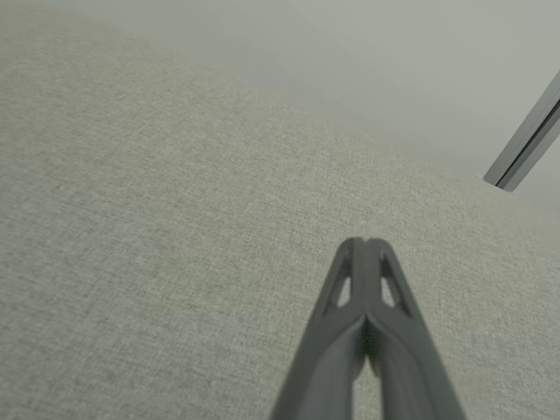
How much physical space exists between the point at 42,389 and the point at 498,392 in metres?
0.195

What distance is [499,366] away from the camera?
0.206m

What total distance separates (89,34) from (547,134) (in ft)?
2.086

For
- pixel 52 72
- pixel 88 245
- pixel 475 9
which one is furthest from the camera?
pixel 475 9

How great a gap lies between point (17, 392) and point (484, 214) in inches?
12.56

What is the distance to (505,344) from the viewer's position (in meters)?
0.218

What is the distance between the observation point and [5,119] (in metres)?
0.266

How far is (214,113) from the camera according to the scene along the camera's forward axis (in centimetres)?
33.7

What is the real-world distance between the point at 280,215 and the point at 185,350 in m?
0.100

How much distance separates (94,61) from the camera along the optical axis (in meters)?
0.353

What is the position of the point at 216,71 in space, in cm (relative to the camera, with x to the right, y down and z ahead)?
(-5.7, -12.9, 42.2)

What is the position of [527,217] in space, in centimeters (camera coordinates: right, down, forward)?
(23.0, 0.6, 35.9)

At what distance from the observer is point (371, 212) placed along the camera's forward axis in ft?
0.931

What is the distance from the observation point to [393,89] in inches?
26.24

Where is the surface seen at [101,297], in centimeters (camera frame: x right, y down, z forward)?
(-7.2, 3.6, 19.2)

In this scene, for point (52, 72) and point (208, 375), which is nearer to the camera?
point (208, 375)

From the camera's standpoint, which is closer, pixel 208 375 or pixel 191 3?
pixel 208 375

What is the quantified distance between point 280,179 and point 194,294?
0.364 ft

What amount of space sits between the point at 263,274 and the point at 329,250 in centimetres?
4.4

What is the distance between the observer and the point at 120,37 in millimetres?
413

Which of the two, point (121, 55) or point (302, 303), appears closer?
point (302, 303)

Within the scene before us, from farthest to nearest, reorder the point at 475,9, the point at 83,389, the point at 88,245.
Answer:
the point at 475,9
the point at 88,245
the point at 83,389

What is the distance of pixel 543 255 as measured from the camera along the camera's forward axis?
0.307 metres
